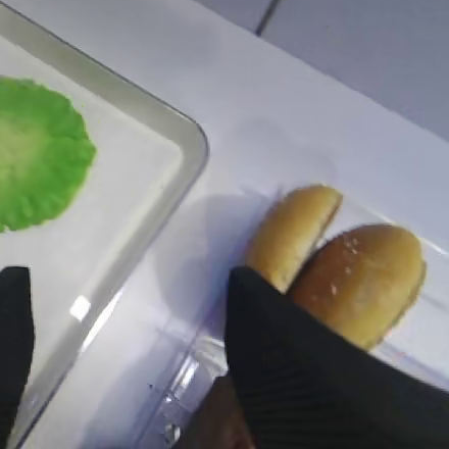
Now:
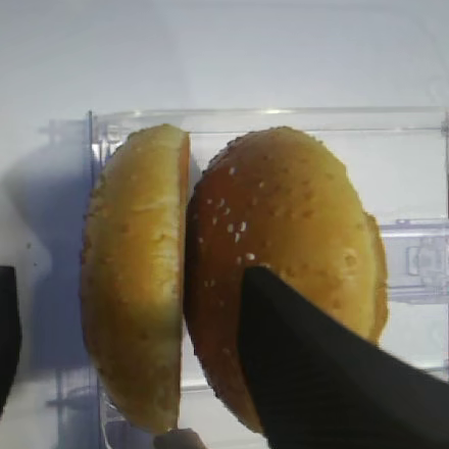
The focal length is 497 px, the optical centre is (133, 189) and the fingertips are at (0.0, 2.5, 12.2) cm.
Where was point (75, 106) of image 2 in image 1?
[265, 183]
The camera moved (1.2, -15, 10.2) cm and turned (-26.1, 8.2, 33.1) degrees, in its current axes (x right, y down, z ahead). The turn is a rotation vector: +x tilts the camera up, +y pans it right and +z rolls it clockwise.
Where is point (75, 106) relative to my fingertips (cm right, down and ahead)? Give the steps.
Same point in image 1: (265, 183)
Lens distortion: small
With the camera's turn undone = (265, 183) rotated by (26.1, -8.2, -33.1) degrees = (110, -109)
Parallax in y = -109 - 106 = -215 px
Pixels from centre = -109 - 189 = -298 px
Depth = (focal length * move down - pixels from centre * move ahead) / parallax = (497 * (-15) - (-298) * 10.2) / (-215) = (-7455 - (-3039.6)) / (-215) = -4415.4 / (-215) = 20.5 cm
Right of the camera = (x - centre x) * depth / focal length = (75 - 133) * 20.5 / 497 = -2.4 cm
Down from the camera = (y - centre y) * depth / focal length = (106 - 189) * 20.5 / 497 = -3.4 cm
Offset = (right, down, depth) - fingertips = (-2.4, -3.4, 20.5) - (0.0, 2.5, 12.2) = (-2.4, -5.9, 8.3) cm
Would the fingertips close on that exact spot? no
